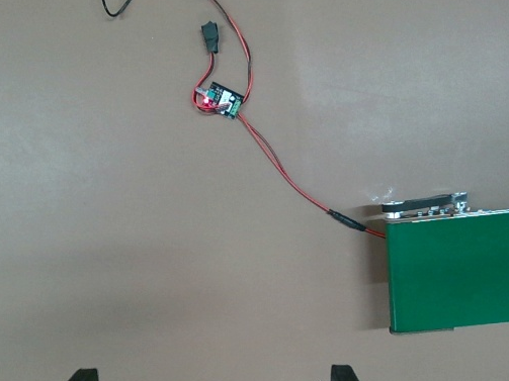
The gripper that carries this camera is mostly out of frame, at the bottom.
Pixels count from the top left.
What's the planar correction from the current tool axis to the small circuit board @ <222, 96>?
It's 1.8 centimetres to the left and 20.9 centimetres up.
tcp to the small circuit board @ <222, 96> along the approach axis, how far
39.3 centimetres in the pointing direction.
